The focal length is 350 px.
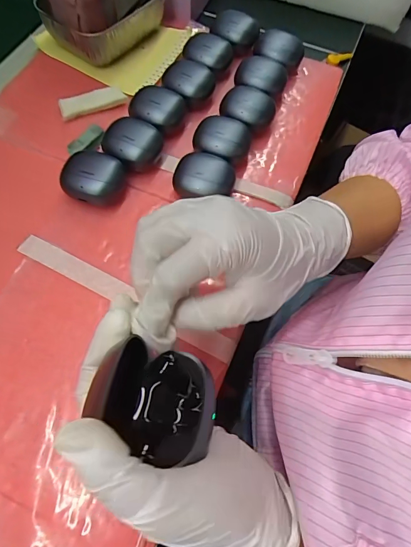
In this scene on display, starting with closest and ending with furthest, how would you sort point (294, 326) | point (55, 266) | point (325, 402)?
point (325, 402) → point (294, 326) → point (55, 266)

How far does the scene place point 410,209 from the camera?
0.279 metres

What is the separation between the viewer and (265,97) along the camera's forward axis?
14.66 inches

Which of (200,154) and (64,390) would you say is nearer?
(64,390)

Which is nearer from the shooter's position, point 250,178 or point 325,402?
point 325,402

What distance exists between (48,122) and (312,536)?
1.351ft

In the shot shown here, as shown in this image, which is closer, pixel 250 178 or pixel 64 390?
pixel 64 390

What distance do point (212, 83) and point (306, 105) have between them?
113 mm

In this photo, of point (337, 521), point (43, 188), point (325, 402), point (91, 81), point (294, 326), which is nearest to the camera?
point (337, 521)

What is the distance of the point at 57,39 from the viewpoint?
15.99 inches

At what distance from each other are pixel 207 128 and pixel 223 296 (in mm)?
217

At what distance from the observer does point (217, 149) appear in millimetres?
342

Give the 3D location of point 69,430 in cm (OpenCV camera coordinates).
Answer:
(-5.2, 6.0, 13.4)

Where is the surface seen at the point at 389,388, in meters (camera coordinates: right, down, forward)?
(0.095, 0.060, 0.183)

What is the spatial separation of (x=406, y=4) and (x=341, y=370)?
1.688 ft

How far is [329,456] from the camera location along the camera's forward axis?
0.181 metres

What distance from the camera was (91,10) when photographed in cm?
36.3

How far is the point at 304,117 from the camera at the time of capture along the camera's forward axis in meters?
0.399

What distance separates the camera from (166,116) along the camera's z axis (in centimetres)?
35.1

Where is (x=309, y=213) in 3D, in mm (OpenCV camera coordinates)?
(74, -43, 249)

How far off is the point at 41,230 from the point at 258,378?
0.241 metres

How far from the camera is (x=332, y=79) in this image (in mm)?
434

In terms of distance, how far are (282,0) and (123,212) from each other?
408 millimetres
